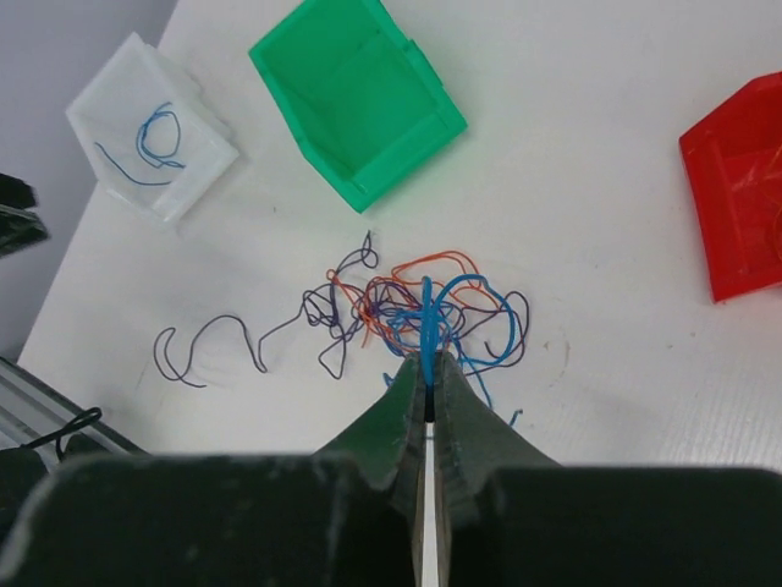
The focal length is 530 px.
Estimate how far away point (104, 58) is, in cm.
68.0
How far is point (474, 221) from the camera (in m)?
0.44
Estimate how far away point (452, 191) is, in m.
0.46
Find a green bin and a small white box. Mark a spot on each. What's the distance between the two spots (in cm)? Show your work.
Green bin: pixel (372, 115), depth ≈ 50.8 cm
Small white box: pixel (159, 149), depth ≈ 59.8 cm
Gap across the image ≈ 25.4 cm
Depth gap = 59.8 − 50.8 = 9.0 cm
Distance = √(gap across the image² + depth gap²) = √(25.4² + 9.0²) = 26.9 cm
